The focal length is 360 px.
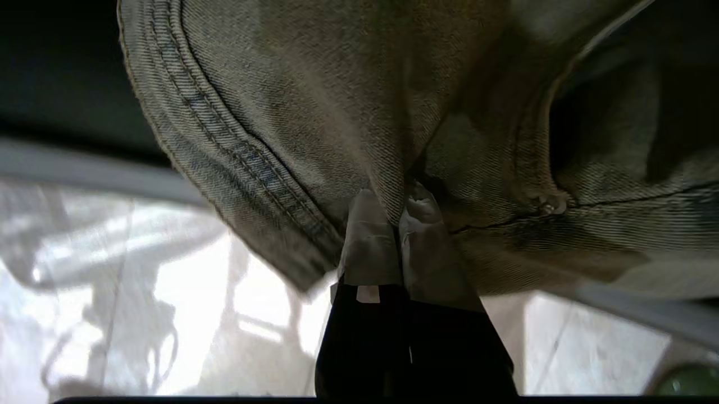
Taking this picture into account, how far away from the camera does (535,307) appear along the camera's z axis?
51.4 cm

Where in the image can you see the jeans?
(314, 101)

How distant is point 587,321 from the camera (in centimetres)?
51.0

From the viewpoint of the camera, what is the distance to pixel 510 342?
0.524m
